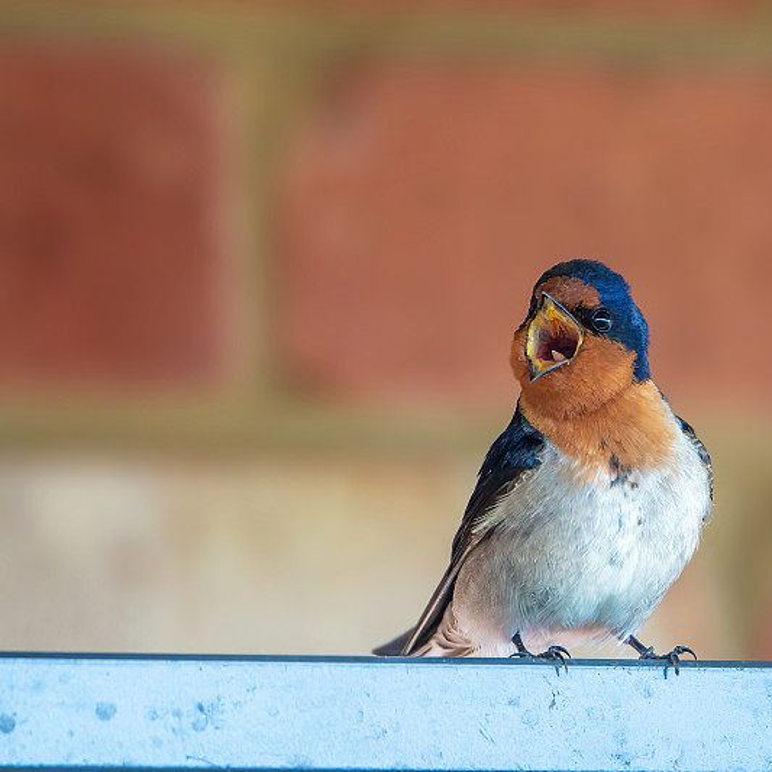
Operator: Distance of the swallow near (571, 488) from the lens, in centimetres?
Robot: From the viewpoint of this photo, the swallow near (571, 488) is 48.3 cm away.
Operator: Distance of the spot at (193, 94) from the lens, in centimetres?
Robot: From the viewpoint of this photo, the spot at (193, 94) is 55.7 cm away.
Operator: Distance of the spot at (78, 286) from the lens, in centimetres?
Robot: From the viewpoint of this photo, the spot at (78, 286) is 56.8 cm away.
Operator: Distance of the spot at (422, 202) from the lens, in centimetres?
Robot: From the viewpoint of this photo, the spot at (422, 202) is 55.1 cm away.
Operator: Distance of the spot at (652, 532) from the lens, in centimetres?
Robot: From the viewpoint of this photo, the spot at (652, 532) is 48.2 cm away.
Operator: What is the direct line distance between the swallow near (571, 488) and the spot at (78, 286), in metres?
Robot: The distance of the swallow near (571, 488) from the spot at (78, 286) is about 0.165 m.
